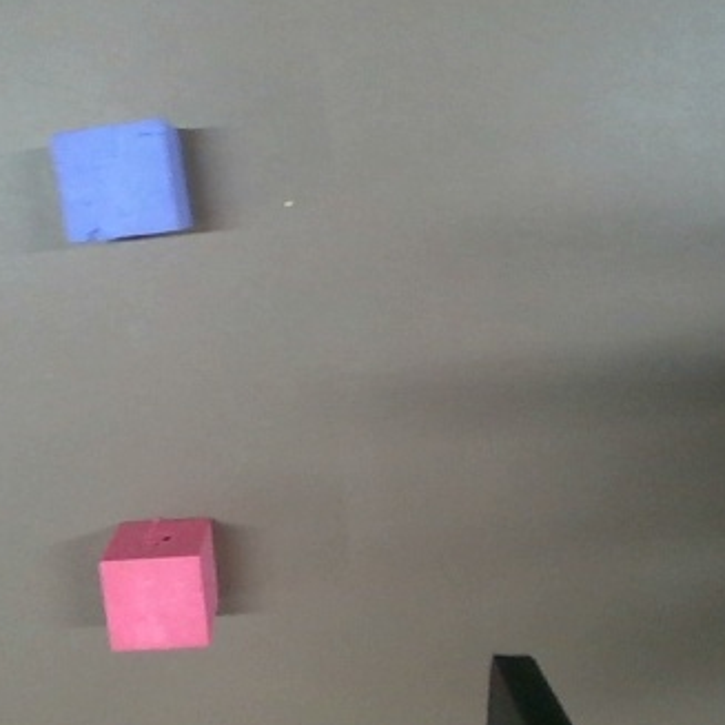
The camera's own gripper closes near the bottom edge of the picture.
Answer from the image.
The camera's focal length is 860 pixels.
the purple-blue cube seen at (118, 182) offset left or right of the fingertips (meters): left: 0.082
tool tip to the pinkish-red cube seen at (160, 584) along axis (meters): 0.336
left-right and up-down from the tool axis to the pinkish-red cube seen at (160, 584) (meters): left: 0.067, down: 0.090
